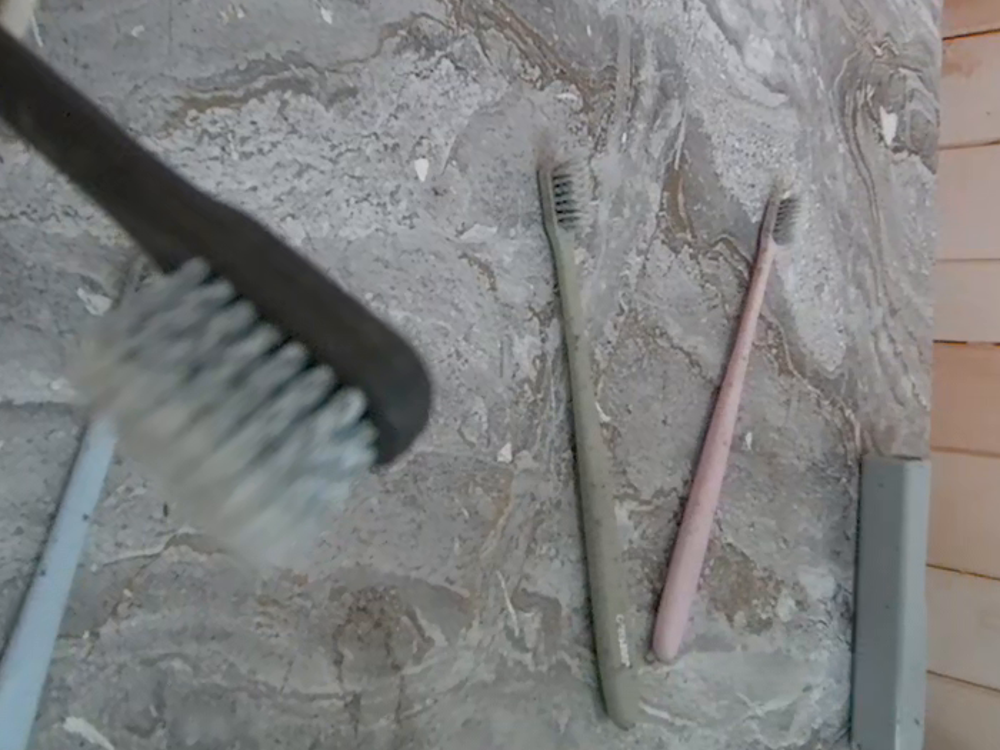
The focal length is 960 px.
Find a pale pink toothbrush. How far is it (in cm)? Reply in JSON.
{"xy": [786, 203], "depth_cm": 40.8}
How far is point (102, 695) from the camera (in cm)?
20.7
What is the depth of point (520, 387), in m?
0.300
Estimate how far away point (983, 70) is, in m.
0.601
